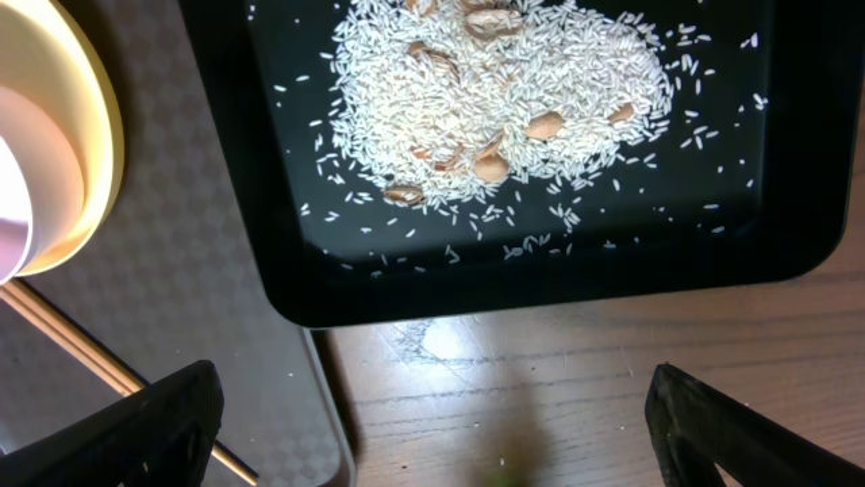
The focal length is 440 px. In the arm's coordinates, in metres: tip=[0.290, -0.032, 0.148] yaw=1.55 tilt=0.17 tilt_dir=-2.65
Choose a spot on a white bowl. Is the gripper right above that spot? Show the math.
White bowl: pixel (41, 169)
Where the gripper would land: (453, 226)
Offset right in the image ≈ -0.207 m
Offset up in the image ≈ 0.032 m
Image right, in the arm's axes = (cos(yaw), sin(yaw)) = (cos(1.55), sin(1.55)) = (0.021, 1.000)
Image up, in the arm's axes = (-sin(yaw), cos(yaw)) = (-1.000, 0.021)
Move = offset right × image right + offset up × image up = -0.207 × (0.021, 1.000) + 0.032 × (-1.000, 0.021) = (-0.036, -0.206) m
New position = tip + move = (0.290, -0.032) + (-0.036, -0.206) = (0.254, -0.238) m
Length of the move = √((-0.036)² + (-0.206)²) = 0.209 m
Lined up (within 0.02 m)? 0.209 ≥ 0.02, so no
